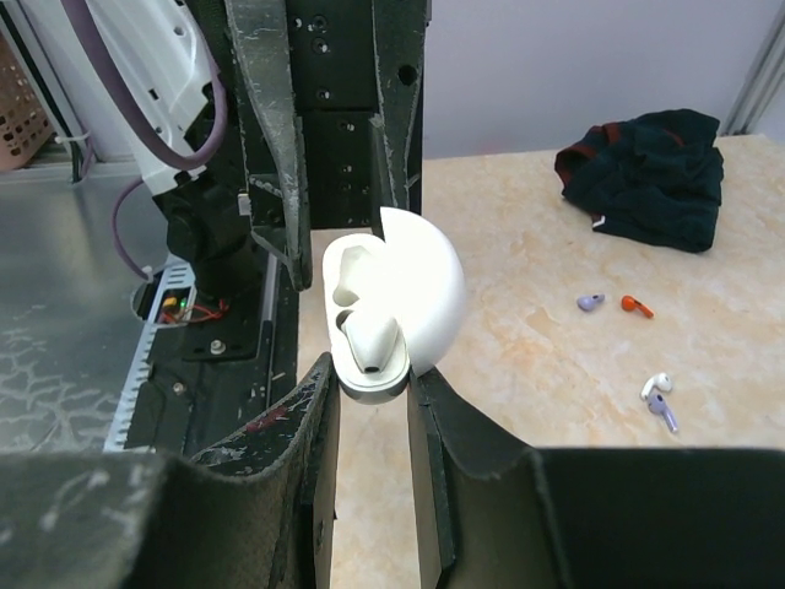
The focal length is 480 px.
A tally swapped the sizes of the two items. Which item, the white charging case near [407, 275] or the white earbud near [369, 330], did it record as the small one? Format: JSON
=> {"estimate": "the white charging case"}
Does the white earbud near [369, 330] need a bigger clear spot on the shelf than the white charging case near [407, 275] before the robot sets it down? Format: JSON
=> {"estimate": "no"}
